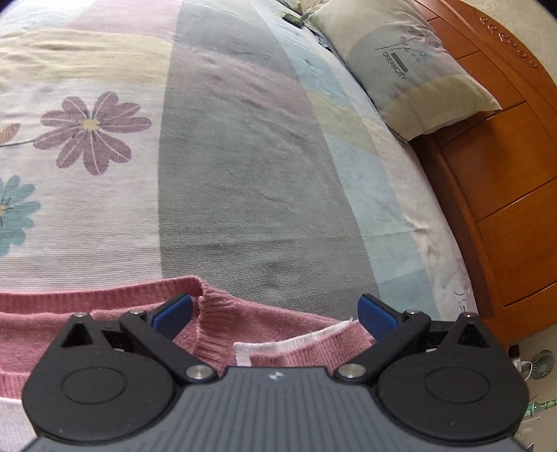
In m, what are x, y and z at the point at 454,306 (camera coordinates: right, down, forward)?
(0.365, 0.148, 0.420)

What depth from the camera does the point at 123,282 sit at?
0.136m

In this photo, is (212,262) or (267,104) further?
(267,104)

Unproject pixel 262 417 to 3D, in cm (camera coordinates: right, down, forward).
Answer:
(-0.3, 3.8, 4.4)

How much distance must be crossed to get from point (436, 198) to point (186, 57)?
0.680 metres

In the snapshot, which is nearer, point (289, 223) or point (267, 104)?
point (289, 223)

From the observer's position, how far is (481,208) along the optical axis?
1.735ft

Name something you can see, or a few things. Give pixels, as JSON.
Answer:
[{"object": "wooden headboard", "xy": [504, 173]}]

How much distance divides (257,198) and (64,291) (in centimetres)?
17.1

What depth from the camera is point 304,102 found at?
1.218 feet

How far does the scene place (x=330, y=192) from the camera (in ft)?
0.988

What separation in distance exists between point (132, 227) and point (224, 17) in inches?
19.42

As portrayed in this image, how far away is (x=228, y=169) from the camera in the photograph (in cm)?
22.2

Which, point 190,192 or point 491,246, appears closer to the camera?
point 190,192

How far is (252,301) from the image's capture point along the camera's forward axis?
18.5 cm

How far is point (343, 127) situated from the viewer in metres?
0.411

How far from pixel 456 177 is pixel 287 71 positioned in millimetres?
534

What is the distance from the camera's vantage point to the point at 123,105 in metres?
0.180
